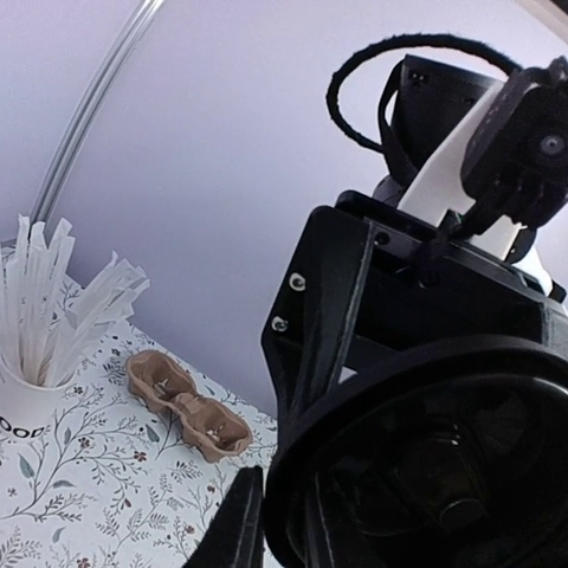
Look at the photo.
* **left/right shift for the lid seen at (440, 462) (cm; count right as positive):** 3.6
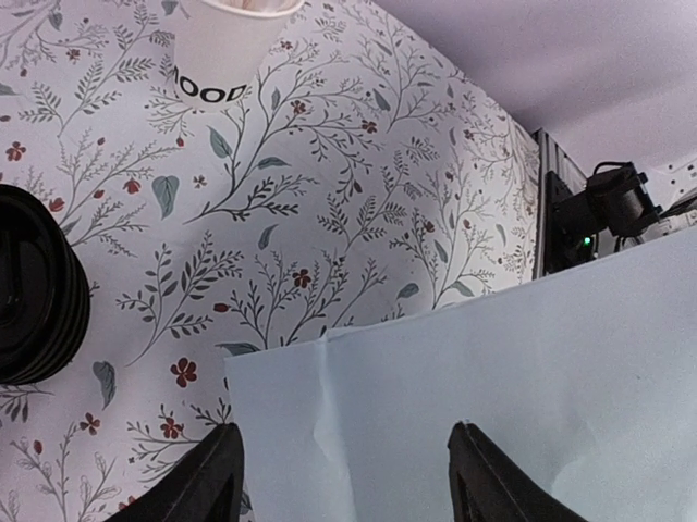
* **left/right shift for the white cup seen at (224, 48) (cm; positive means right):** -8.0
